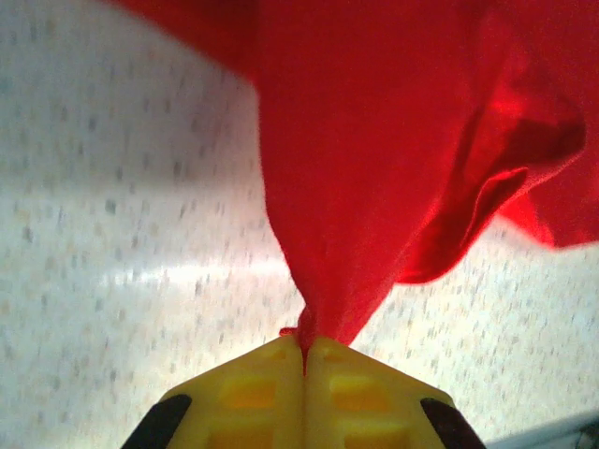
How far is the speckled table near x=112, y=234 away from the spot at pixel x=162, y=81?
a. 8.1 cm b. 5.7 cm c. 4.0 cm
b
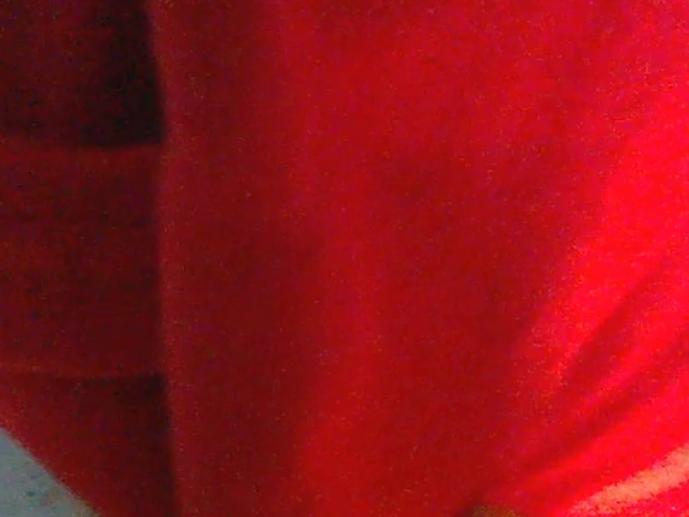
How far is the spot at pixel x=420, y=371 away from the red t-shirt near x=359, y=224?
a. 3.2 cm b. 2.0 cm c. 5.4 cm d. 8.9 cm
b
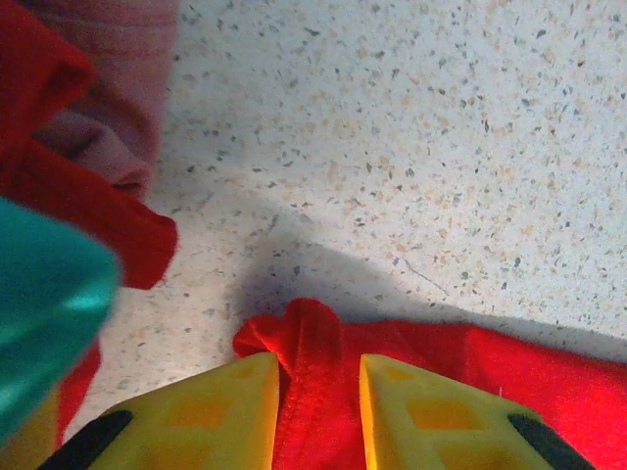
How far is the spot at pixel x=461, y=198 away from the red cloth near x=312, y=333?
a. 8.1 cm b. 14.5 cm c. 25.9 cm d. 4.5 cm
a
